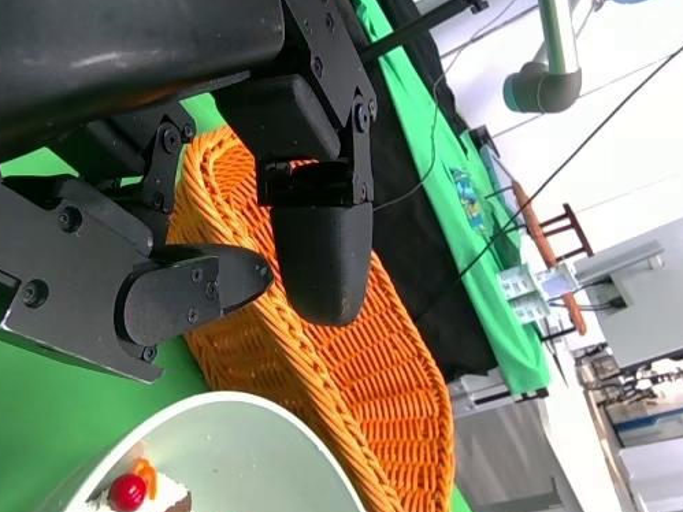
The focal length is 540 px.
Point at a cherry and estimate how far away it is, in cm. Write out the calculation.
Location: (129, 488)
Edges: (111, 485), (143, 501)
Apparent size = sqrt((143 - 111)^2 + (501 - 485)^2) = 36 px
Real size: about 1.6 cm
Distance = focal length * real size / apparent size = 540 * 1.6 / 36 = 24.0 cm
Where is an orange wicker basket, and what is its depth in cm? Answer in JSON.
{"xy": [363, 382], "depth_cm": 46.8}
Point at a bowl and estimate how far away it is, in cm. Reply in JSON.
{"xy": [251, 463], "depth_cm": 26.2}
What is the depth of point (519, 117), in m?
1.889
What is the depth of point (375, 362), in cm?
47.2
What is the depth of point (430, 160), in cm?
94.1
